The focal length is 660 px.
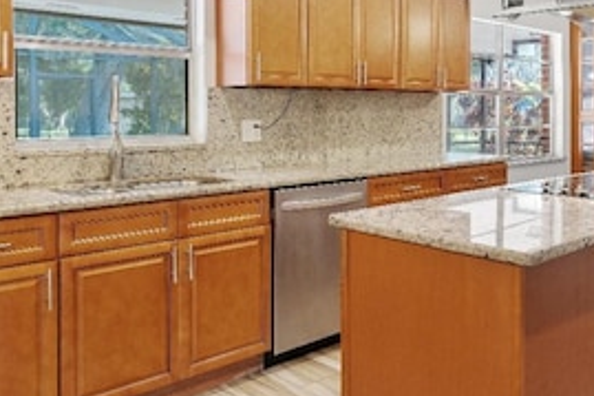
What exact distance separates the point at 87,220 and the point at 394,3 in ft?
7.44

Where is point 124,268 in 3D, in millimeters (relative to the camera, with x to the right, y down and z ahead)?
(-641, 251, 2705)

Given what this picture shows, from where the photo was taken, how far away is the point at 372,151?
14.3 ft

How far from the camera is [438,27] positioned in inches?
165

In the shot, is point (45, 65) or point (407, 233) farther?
point (45, 65)

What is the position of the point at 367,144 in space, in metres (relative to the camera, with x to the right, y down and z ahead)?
(0.48, -0.36, 4.33)

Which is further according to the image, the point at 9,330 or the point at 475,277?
the point at 9,330

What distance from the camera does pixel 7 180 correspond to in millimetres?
3021

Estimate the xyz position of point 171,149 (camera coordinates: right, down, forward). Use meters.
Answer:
(-0.62, -0.27, 3.46)

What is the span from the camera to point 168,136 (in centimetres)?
358

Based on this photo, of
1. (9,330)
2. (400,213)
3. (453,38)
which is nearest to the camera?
(400,213)

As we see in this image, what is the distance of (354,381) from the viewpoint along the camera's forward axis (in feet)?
6.89

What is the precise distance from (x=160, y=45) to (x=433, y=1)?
180 cm

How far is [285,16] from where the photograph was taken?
11.3ft

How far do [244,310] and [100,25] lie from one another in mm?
1540

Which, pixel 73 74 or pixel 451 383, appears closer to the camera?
pixel 451 383

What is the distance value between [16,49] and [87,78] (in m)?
0.37

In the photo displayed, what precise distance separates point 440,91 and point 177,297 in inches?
94.2

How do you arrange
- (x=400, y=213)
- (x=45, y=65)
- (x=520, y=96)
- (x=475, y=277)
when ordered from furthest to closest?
(x=520, y=96) > (x=45, y=65) > (x=400, y=213) > (x=475, y=277)

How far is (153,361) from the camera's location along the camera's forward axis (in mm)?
2828

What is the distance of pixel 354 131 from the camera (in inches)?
167

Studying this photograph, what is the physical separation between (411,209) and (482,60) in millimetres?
3733

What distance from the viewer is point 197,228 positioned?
9.45 feet
